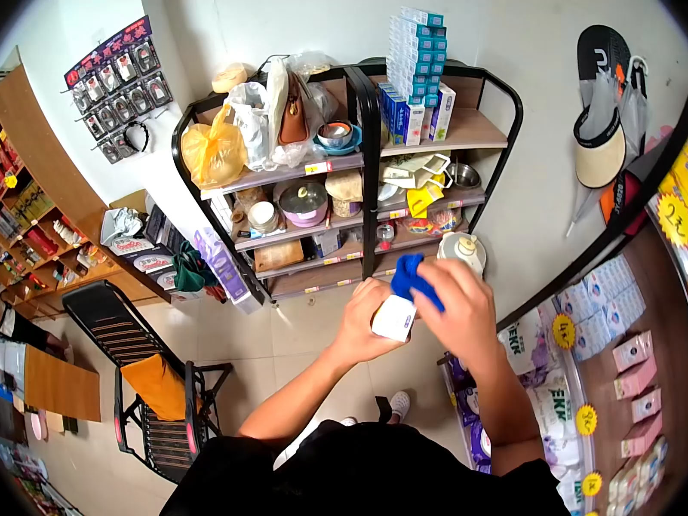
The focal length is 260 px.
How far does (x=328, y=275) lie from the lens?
5.798 ft

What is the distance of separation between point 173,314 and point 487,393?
7.211 feet

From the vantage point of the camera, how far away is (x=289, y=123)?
0.796 m

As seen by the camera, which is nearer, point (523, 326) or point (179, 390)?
point (523, 326)

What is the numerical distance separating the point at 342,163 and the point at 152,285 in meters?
1.612

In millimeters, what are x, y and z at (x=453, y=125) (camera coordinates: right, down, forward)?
(531, -643, 1083)

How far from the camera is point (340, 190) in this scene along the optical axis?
1.071 meters

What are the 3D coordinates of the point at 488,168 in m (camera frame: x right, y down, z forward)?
(0.758, -0.468, 1.173)

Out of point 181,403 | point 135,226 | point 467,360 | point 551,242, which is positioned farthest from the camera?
point 135,226

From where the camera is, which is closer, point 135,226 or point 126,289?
point 135,226

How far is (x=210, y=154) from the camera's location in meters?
0.761

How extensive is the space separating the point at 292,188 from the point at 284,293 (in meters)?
0.859

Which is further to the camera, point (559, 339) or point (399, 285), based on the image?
point (559, 339)

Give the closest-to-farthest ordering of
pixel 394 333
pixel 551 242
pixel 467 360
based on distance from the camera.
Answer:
pixel 467 360 < pixel 394 333 < pixel 551 242

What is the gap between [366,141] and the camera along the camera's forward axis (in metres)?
0.841

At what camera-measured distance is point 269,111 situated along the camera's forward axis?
0.755 meters

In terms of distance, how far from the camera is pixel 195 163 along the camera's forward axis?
762 millimetres

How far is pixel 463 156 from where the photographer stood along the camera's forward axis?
134.6 cm

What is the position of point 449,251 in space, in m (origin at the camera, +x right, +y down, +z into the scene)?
(0.553, -0.034, 1.303)

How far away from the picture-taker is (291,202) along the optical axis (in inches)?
46.22

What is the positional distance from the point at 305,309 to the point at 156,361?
3.489ft

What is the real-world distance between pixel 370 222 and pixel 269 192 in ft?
1.877

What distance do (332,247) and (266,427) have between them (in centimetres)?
113.3
